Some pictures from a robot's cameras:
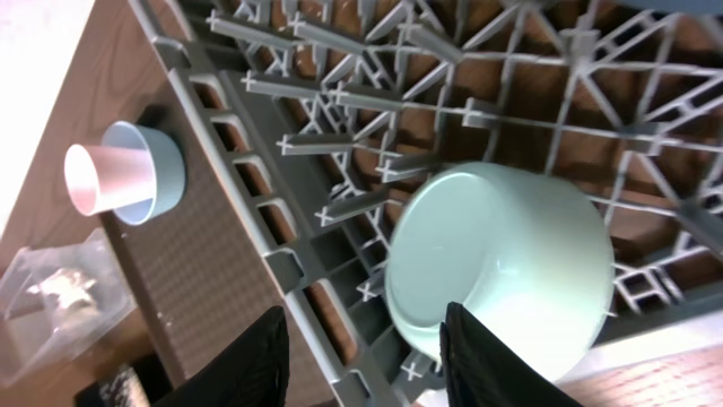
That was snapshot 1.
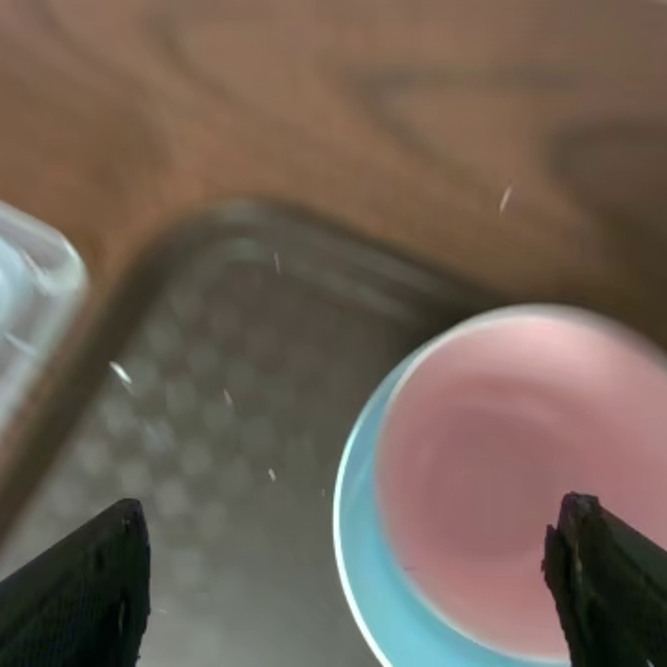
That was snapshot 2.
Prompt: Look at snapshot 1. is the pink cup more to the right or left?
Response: left

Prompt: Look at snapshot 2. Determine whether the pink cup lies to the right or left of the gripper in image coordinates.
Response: right

